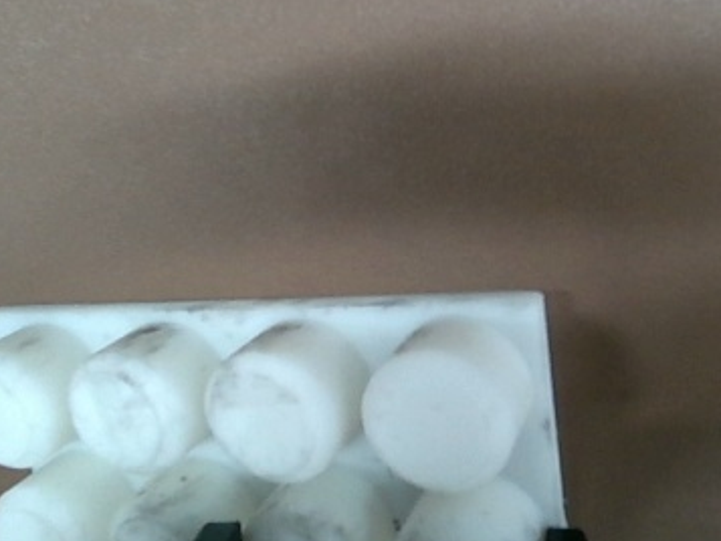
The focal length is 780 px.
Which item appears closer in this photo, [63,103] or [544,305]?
[544,305]

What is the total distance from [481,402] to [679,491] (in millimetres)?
47

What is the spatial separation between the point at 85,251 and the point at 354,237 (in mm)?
64

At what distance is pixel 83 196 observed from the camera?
173 mm

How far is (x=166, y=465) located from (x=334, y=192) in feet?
0.201

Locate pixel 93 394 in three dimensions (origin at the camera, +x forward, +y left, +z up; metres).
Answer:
(0.150, 0.049, -0.023)

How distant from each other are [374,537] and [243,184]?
7.3 cm

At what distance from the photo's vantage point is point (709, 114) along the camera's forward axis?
12.0cm

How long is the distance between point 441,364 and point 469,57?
0.171 ft

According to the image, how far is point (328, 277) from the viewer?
15.6 cm

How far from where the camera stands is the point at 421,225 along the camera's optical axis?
0.145 metres

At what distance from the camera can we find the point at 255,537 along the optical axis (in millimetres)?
148

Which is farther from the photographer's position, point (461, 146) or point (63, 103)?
point (63, 103)

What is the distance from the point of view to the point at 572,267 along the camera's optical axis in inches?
5.36

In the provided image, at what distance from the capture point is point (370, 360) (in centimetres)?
14.7

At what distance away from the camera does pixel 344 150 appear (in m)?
0.147

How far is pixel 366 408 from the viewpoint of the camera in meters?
0.135

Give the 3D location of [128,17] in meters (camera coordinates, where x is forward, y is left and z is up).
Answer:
(0.156, 0.044, 0.049)

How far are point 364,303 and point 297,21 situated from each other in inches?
2.08

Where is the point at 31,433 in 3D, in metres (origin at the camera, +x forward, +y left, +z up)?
(0.160, 0.063, -0.032)

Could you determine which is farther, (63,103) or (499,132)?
(63,103)
